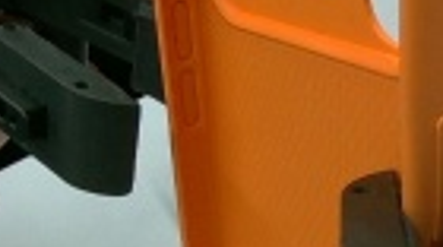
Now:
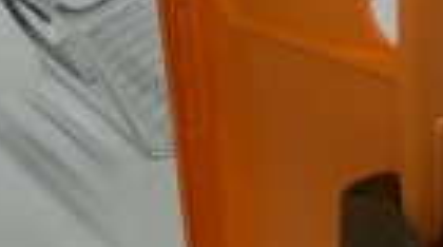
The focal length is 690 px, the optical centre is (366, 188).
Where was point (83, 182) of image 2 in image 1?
out of view
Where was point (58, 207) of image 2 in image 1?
out of view
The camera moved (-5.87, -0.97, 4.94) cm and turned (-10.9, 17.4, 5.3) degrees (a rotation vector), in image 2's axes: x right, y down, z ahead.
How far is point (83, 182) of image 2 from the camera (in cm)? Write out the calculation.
In image 1: out of view, so can't triangulate
Depth by eye ≈ 26.4 cm
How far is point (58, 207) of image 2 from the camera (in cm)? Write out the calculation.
In image 1: out of view, so can't triangulate
Depth by eye ≈ 25.8 cm
